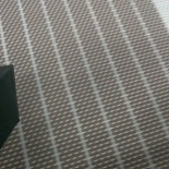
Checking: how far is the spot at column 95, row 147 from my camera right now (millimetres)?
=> The depth is 108 mm.
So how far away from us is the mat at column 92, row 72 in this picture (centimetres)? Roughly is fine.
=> 12 cm.
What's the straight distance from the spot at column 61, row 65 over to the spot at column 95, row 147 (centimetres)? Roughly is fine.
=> Roughly 4 cm.
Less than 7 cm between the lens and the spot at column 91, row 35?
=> no
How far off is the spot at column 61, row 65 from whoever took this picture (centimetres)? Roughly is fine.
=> 12 cm from the camera.
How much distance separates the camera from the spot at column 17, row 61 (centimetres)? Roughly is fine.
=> Around 12 cm.
